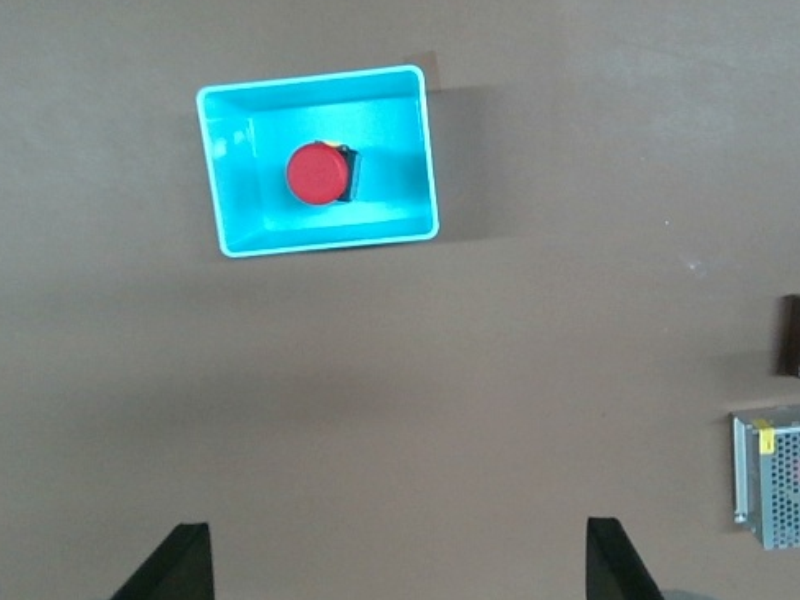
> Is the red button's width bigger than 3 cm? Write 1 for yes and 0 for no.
1
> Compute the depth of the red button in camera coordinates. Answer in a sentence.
In camera coordinates, the red button has a depth of 39.4 cm.
